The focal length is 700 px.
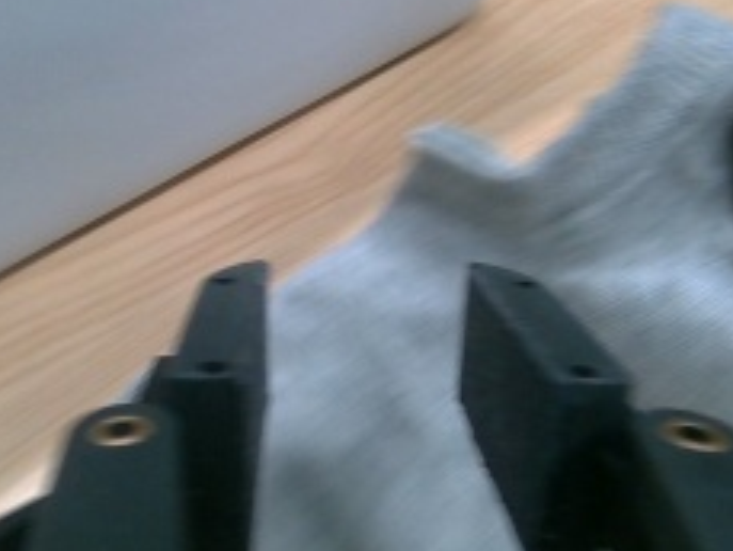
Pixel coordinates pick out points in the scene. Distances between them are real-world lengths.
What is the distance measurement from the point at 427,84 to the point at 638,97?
10.9 cm

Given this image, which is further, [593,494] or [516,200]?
[516,200]

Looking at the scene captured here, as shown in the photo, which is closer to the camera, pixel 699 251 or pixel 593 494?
pixel 593 494

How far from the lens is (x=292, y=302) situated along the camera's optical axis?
14.8 centimetres

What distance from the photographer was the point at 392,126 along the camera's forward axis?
20.1cm

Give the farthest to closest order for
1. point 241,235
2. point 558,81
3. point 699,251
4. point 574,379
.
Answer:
point 558,81
point 241,235
point 699,251
point 574,379

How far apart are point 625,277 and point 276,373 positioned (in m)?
0.064

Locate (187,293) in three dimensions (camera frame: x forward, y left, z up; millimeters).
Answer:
(155, 41, -4)

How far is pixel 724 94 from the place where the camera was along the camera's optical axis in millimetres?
115

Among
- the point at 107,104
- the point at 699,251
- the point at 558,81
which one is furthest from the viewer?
the point at 558,81

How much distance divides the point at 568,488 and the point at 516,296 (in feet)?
0.080

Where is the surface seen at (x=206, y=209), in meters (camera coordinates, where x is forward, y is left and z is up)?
(0.172, 0.040, 0.016)

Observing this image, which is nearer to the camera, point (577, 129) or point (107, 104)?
point (577, 129)

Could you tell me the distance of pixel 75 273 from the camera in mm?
154

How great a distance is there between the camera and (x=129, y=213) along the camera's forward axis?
16.8 centimetres

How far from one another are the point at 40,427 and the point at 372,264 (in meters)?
0.078

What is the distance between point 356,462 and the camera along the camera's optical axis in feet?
0.388

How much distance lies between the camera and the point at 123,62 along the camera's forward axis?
0.136 metres

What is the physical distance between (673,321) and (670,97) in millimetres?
35

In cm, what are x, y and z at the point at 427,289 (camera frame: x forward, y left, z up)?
(15.3, -1.3, -0.3)

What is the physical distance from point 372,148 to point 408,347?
0.073 metres

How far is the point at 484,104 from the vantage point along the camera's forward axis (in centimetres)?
21.3

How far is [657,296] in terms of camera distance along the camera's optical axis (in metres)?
0.114
